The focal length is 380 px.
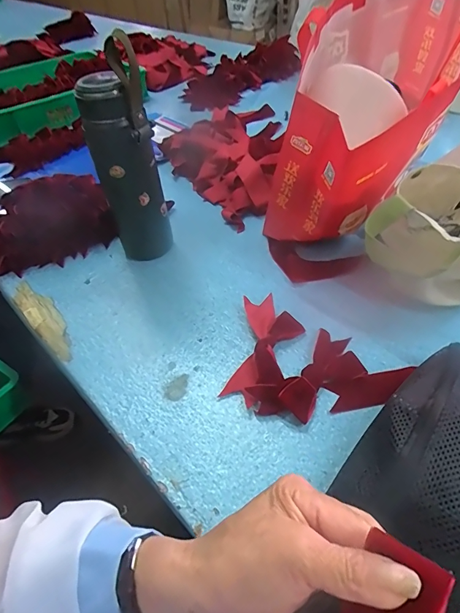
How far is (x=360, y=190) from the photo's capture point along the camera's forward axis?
47.0 centimetres

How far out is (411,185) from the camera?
1.536 feet

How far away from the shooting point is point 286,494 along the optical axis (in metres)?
0.216

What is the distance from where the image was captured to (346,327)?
49.0 cm

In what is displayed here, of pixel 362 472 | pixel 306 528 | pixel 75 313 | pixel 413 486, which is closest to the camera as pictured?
pixel 306 528

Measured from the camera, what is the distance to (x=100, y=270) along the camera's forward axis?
24.44 inches

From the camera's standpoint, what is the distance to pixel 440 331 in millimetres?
467

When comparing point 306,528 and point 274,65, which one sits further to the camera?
point 274,65

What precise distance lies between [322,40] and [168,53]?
2.902ft

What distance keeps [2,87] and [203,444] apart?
119.9cm

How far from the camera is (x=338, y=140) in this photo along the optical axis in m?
0.414

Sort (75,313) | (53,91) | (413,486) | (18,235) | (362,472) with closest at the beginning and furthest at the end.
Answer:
(413,486) < (362,472) < (75,313) < (18,235) < (53,91)

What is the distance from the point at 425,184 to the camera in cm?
48.3

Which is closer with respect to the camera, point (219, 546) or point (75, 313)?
point (219, 546)

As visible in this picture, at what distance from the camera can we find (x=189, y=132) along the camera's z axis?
2.896ft

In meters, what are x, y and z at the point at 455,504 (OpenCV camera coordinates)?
(0.159, 0.140, 0.264)

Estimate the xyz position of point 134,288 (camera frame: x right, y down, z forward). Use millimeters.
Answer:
(-144, -27, 583)

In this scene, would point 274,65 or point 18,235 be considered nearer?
point 18,235

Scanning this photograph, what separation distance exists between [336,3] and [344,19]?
0.089 ft

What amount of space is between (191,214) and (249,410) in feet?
1.419

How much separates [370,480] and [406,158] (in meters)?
0.397

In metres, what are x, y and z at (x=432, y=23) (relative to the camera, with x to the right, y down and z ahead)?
(0.312, -0.436, 0.593)

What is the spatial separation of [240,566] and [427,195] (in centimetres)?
50.4
